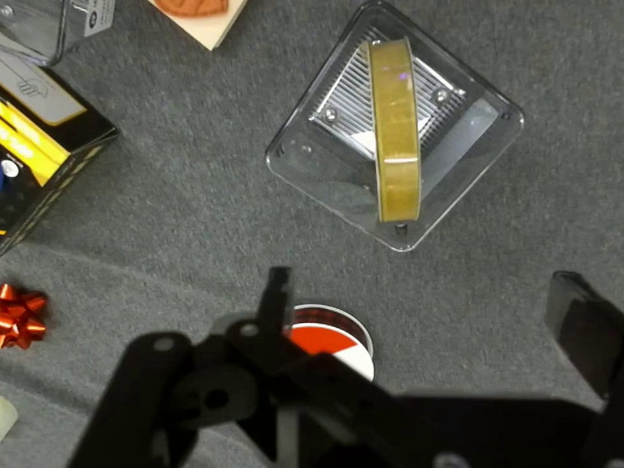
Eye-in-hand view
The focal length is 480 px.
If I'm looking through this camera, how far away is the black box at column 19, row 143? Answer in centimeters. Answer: 29.1 cm
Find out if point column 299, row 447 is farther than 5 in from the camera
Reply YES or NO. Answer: NO
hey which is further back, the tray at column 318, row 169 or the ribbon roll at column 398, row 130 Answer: the tray
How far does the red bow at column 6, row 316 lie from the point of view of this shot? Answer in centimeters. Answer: 41.0 cm
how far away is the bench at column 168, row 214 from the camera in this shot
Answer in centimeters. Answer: 37.5 cm
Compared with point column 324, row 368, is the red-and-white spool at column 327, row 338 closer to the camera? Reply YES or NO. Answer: NO
